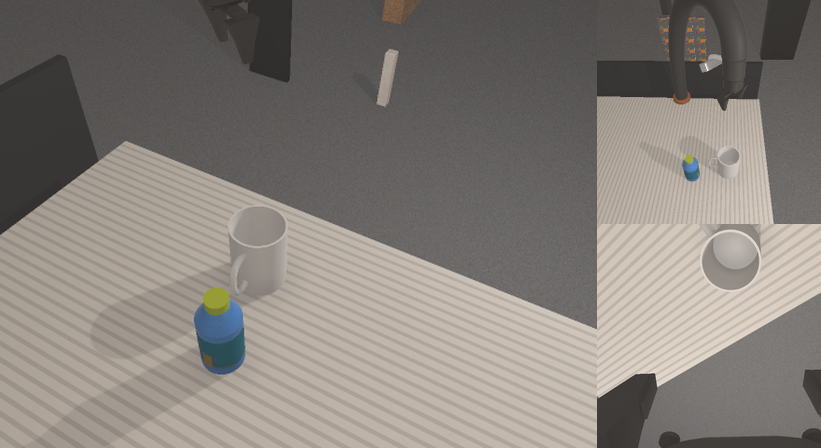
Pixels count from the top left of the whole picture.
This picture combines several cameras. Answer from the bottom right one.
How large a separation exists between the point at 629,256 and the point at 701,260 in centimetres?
19.0

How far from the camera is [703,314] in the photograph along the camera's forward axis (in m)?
0.495

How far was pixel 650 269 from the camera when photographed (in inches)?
18.26

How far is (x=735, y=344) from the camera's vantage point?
162.1cm

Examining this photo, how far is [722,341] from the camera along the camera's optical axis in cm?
52.1

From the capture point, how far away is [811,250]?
1.318 ft

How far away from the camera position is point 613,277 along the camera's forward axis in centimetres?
48.5

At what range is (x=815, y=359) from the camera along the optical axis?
158.2 centimetres

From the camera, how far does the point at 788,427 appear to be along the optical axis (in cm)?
194.2

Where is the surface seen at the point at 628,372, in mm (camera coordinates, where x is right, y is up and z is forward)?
(-196, -88, 610)

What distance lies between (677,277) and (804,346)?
128.0cm

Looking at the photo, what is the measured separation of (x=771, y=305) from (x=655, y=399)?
1.747 metres

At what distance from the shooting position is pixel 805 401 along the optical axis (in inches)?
69.91

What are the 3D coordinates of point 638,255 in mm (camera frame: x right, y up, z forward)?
(-127, 147, 454)

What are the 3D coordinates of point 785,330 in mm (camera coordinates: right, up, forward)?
(469, 36, 1508)
